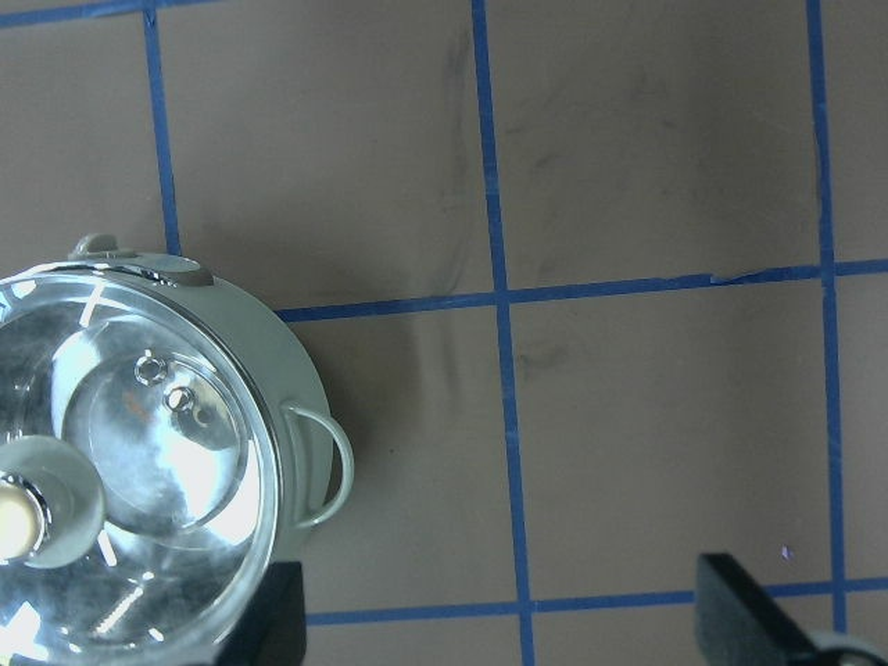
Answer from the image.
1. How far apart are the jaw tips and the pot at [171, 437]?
14.1 in
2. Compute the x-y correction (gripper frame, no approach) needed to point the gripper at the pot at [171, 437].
left 8.1 in, down 1.7 in
